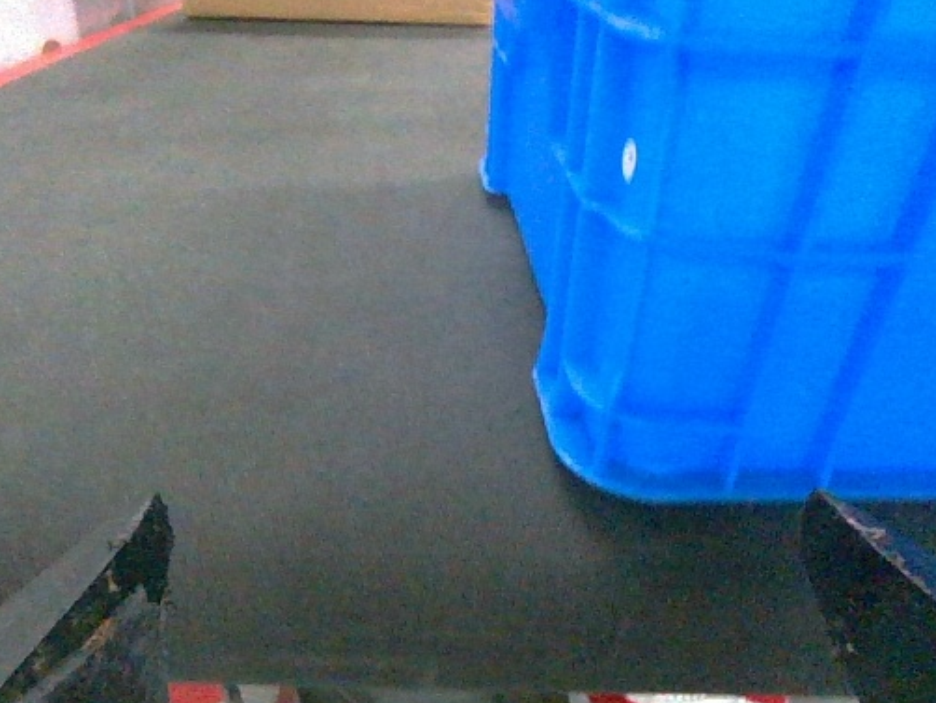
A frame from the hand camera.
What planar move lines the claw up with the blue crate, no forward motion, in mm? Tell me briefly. The move is 70 millimeters to the right and 19 millimeters up.
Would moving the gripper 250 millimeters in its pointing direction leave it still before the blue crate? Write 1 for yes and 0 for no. 0
